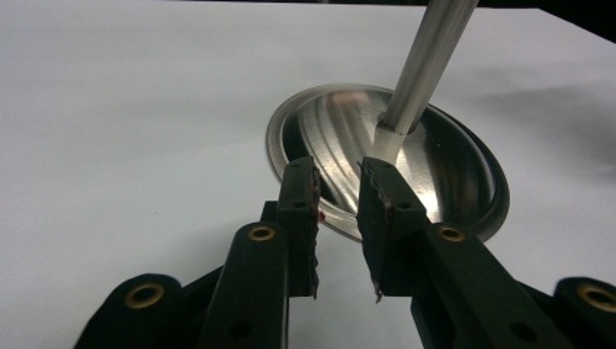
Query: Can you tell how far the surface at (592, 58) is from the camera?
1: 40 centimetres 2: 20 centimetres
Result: 1
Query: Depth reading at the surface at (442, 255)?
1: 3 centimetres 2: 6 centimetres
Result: 2
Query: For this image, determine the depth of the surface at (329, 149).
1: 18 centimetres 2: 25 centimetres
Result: 1
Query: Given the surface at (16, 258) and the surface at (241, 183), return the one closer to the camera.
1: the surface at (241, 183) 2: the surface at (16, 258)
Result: 2
